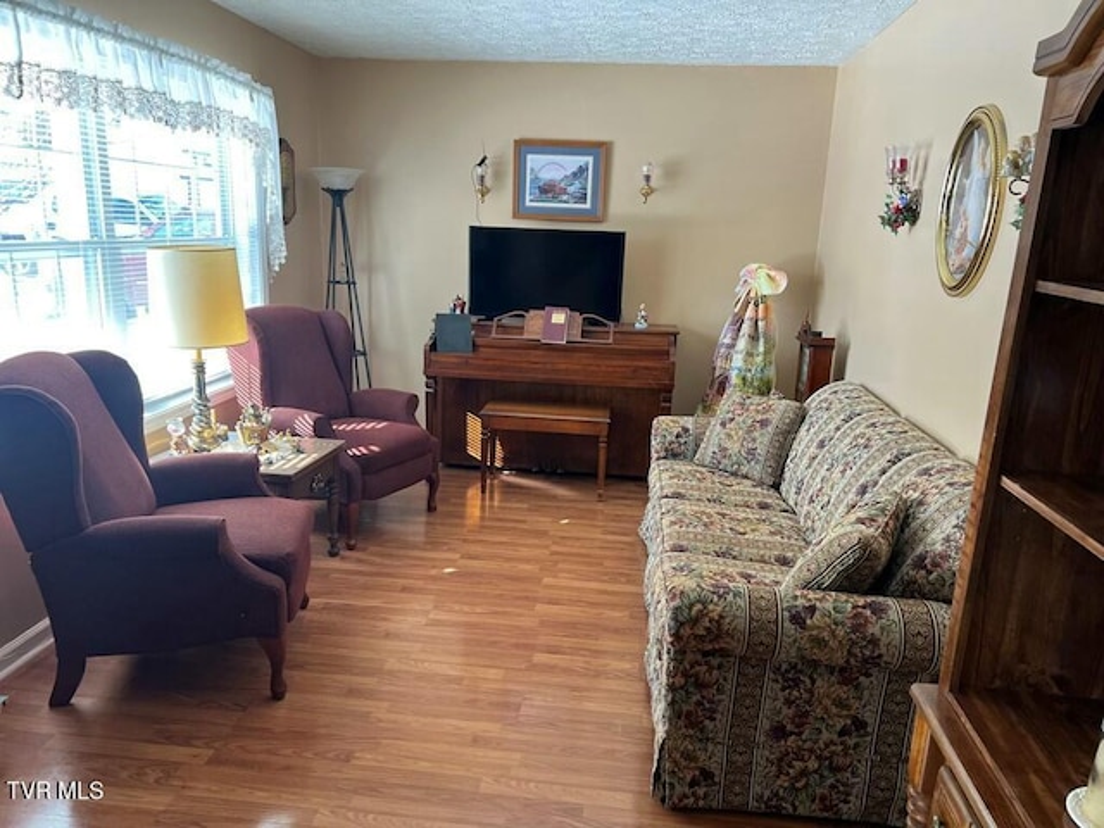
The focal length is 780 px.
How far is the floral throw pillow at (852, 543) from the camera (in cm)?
190.0
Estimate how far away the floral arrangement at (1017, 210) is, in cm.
214.1
